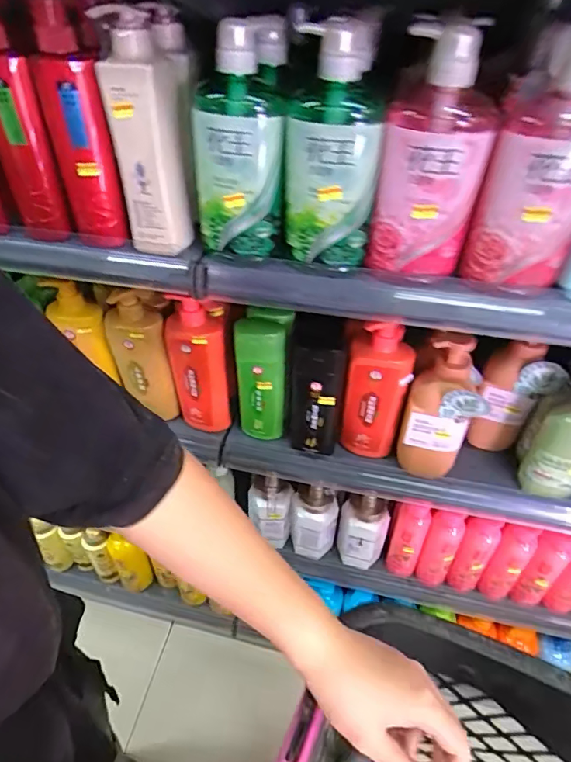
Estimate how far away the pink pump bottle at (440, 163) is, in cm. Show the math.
Edges: (471, 22), (399, 273)
Actual span ≈ 25.7 cm
Span in the image = √((471 − 399)² + (273 − 22)²) = 261 px
Focal length ≈ 450 px
Depth = focal length × actual span ÷ span in the image = 450 × 25.7 ÷ 261 = 44.3 cm
